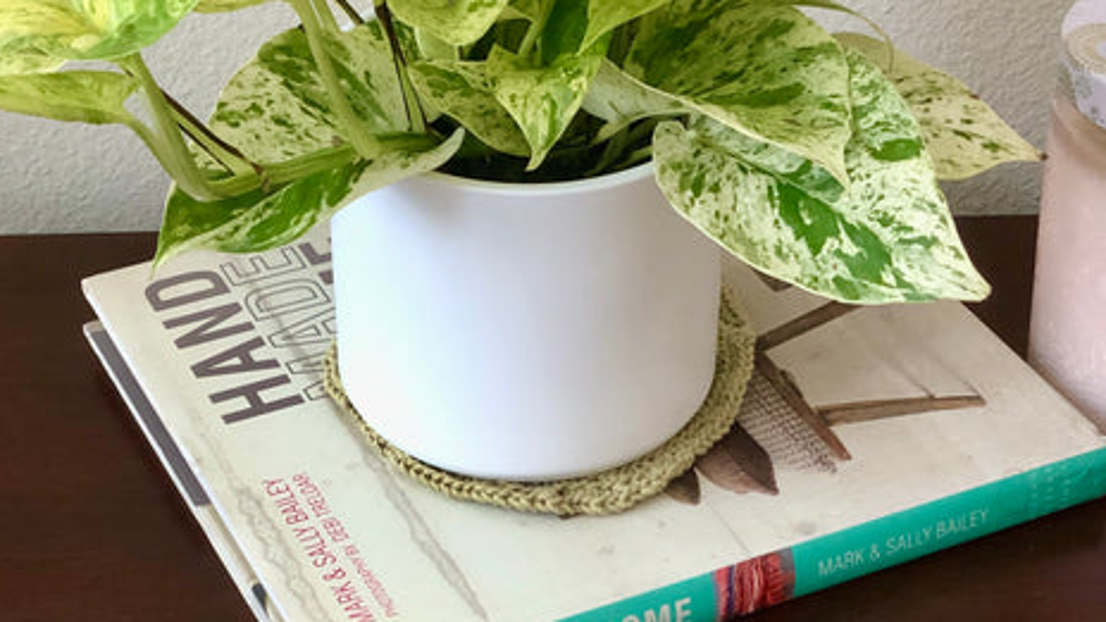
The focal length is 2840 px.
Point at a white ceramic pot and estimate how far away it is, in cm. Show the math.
Position in the image: (525, 320)
Edges: (339, 311), (716, 330)
Apparent size = sqrt((716 - 339)^2 + (330 - 311)^2) = 377 px
Actual size: about 12.9 cm
Depth = focal length * actual size / apparent size = 2840 * 12.9 / 377 = 97.2 cm
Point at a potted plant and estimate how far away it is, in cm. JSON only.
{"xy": [468, 10], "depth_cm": 87.3}
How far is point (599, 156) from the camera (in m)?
0.990
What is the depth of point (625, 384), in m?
0.984
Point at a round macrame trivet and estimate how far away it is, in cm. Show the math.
Position in the image: (597, 482)
Edges: (411, 477), (735, 415)
Apparent size = sqrt((735 - 411)^2 + (477 - 415)^2) = 330 px
Actual size: about 11.7 cm
Depth = focal length * actual size / apparent size = 2840 * 11.7 / 330 = 100.7 cm
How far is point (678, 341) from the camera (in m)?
0.995
